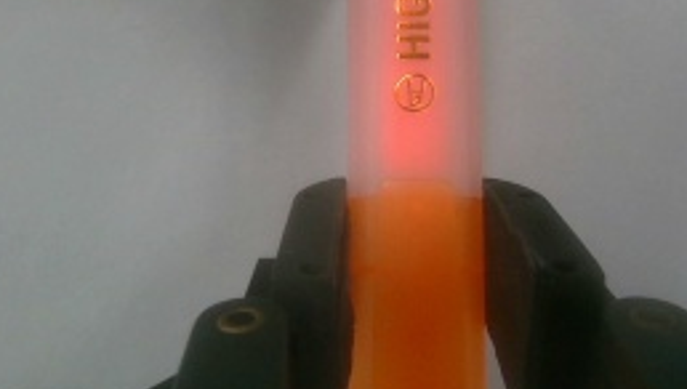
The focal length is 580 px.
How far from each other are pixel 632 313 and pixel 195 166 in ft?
0.35

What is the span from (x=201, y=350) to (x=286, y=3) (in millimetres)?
119

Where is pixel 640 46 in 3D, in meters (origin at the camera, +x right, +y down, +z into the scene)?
(0.085, -0.042, 0.161)

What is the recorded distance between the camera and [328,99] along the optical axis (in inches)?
6.01

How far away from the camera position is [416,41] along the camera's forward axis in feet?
0.28

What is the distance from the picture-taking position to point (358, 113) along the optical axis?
87mm

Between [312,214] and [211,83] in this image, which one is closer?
[312,214]

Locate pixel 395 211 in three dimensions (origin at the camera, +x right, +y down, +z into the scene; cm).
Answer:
(0.7, 0.2, 8.3)

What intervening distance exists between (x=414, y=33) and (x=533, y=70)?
3.27 inches

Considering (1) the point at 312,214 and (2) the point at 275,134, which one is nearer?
(1) the point at 312,214

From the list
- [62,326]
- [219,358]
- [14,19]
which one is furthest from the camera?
[14,19]

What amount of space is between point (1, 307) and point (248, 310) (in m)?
0.09

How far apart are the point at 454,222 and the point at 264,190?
0.07 meters

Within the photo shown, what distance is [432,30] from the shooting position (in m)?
0.09

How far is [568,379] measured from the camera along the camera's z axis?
0.242ft

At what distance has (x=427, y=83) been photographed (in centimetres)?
8.6

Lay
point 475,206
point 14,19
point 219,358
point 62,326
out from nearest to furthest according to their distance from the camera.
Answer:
point 219,358
point 475,206
point 62,326
point 14,19

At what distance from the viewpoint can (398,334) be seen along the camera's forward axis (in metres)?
0.08

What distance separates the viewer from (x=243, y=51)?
0.510ft

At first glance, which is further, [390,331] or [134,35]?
[134,35]

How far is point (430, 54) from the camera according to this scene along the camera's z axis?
8.6 cm

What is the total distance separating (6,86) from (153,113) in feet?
0.12

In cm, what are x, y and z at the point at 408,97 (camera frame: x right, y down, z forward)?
(1.0, -1.4, 8.5)
